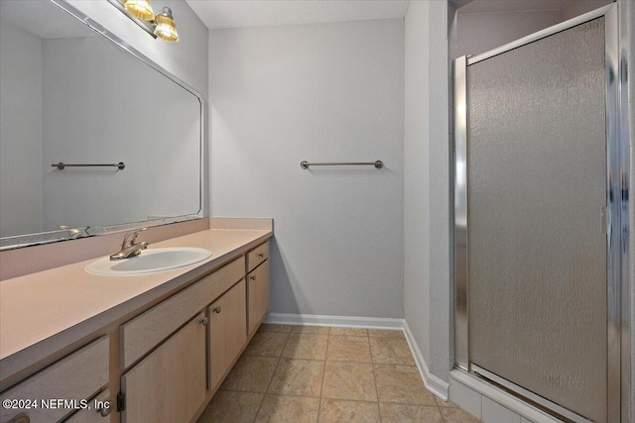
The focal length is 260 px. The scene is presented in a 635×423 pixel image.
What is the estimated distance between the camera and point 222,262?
1.21m

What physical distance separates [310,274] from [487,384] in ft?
4.08

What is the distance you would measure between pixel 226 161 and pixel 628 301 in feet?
7.49

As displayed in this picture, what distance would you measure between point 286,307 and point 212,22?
91.1 inches

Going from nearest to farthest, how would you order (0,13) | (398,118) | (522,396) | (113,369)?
(113,369)
(0,13)
(522,396)
(398,118)

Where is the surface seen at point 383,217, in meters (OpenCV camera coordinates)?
(0.51, 0.05, 1.97)

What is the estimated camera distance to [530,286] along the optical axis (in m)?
1.12

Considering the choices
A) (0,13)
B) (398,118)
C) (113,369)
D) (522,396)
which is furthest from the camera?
(398,118)

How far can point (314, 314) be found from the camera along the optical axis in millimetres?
2049

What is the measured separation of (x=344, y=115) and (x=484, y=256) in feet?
4.40

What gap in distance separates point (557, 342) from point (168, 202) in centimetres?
214

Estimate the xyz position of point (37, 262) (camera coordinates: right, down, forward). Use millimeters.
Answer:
(-1027, 185, 936)

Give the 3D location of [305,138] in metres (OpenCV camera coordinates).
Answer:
(-0.10, -0.57, 2.00)

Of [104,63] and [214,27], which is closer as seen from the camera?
[104,63]

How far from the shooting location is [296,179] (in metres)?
2.02

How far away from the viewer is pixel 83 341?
0.61 metres

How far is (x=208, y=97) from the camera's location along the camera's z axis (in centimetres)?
207

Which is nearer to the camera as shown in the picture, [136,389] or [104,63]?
[136,389]

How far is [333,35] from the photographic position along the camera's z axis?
196 centimetres

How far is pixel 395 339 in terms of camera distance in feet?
6.12

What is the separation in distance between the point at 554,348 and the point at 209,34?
2.90 m

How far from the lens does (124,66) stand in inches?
52.6
